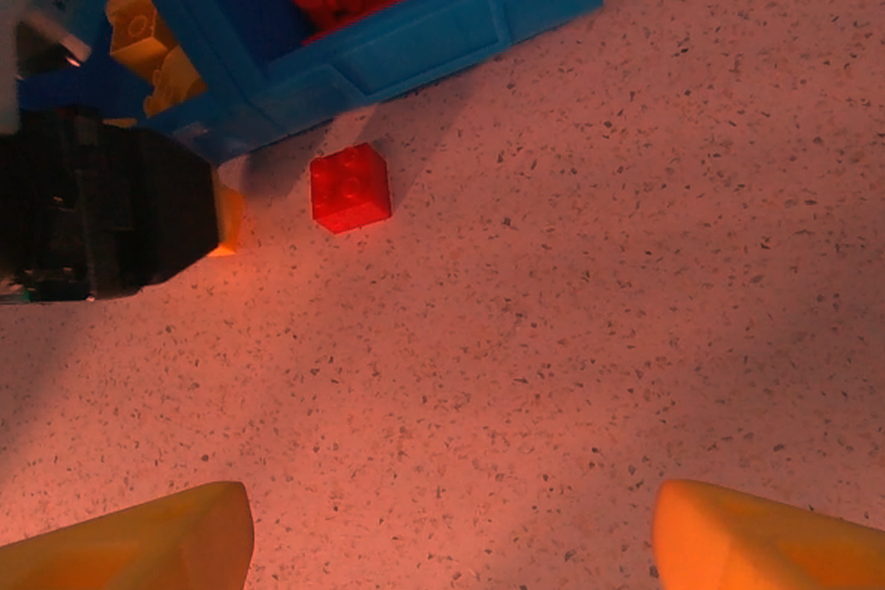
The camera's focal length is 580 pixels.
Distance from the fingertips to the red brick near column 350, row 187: 7in.
